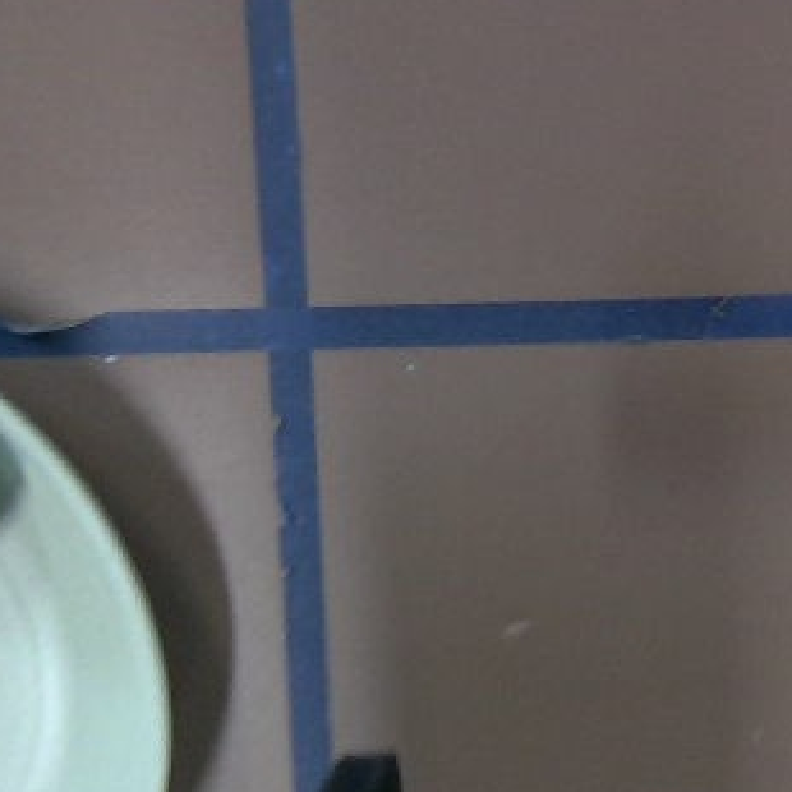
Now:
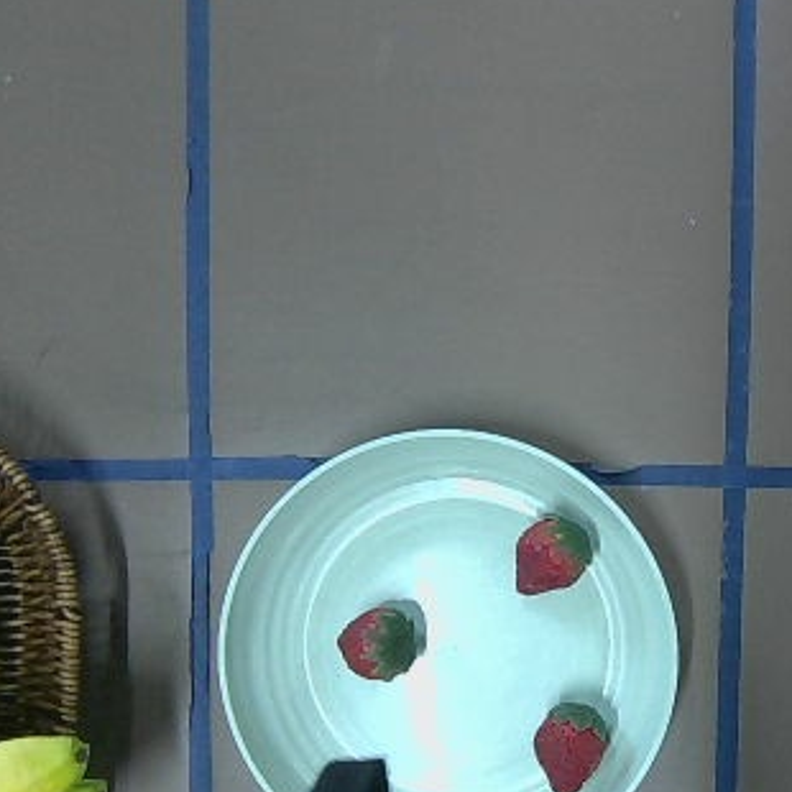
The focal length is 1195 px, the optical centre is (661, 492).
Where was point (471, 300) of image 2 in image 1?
out of view
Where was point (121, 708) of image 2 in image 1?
out of view
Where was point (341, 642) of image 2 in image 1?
out of view
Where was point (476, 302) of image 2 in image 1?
out of view
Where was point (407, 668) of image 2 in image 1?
out of view
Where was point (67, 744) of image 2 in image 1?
out of view
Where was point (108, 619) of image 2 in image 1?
out of view
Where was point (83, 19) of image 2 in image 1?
out of view
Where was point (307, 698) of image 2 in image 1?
out of view
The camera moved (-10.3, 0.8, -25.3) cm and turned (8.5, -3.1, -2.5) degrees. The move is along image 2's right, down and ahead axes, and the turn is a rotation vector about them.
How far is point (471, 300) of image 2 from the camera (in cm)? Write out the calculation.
Match in image 1: out of view, so can't triangulate
Depth by eye ≈ 52.9 cm
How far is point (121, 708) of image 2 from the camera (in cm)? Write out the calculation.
Match in image 1: out of view, so can't triangulate
Depth by eye ≈ 53.9 cm
